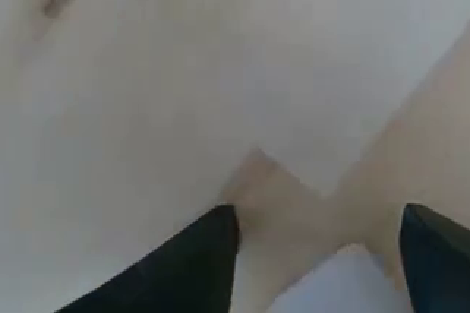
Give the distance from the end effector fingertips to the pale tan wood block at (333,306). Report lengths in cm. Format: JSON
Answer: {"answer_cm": 2}
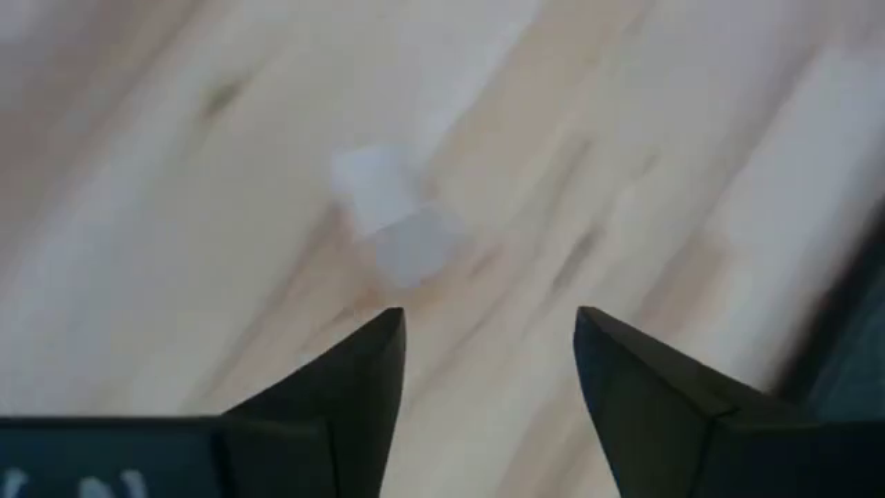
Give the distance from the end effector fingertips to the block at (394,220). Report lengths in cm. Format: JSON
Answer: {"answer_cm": 9}
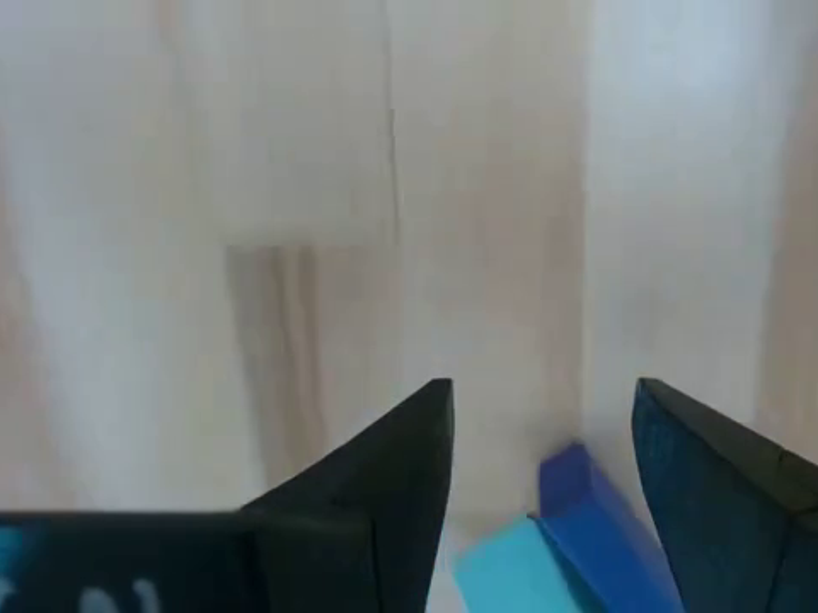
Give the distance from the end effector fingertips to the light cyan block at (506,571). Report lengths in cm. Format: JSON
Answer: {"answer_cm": 7}
